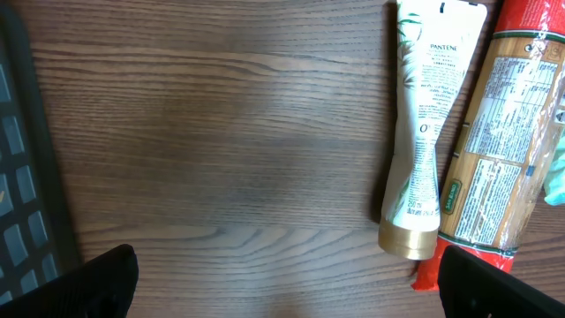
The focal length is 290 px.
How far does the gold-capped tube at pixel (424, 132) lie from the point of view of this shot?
It's roughly 21.7 centimetres from the lens.

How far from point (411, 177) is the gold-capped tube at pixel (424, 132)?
About 3.6 centimetres.

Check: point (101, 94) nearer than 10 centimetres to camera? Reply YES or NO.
NO

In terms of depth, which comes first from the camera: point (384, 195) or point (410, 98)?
Point (410, 98), I think.

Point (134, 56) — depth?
24.1 centimetres from the camera.

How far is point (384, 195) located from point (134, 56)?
About 24.8 centimetres, straight-line.

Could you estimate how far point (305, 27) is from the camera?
Estimated at 24.1 centimetres.

